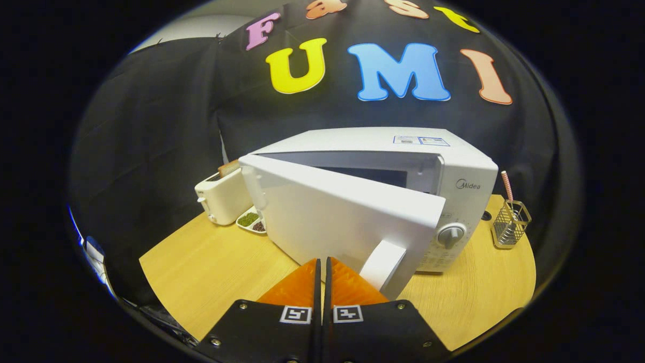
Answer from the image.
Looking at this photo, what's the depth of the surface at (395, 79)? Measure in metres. about 0.496 metres
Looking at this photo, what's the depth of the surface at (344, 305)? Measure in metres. about 0.071 metres
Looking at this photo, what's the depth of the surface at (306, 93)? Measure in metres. about 0.660 metres
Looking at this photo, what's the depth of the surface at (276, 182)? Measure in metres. about 0.204 metres
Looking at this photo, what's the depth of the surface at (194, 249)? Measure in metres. about 0.389 metres
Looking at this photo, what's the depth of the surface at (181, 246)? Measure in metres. about 0.406 metres
